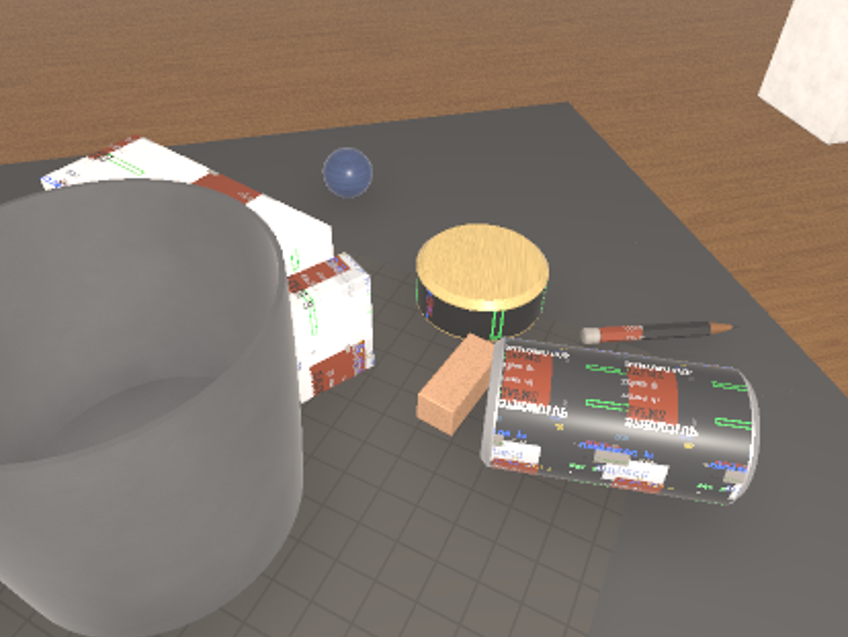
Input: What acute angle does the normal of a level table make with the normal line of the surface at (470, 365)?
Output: about 1°
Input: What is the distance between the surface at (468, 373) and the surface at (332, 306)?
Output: about 3.3 in
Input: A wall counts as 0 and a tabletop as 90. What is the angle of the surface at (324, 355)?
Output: about 0°
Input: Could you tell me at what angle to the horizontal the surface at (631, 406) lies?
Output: about 28°
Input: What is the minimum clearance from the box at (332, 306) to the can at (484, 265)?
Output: about 1.9 in
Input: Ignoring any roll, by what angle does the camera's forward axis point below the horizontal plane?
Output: about 44°
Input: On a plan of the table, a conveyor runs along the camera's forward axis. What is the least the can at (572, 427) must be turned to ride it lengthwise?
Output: about 82°
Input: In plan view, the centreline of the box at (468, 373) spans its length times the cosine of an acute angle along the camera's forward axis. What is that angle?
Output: about 32°
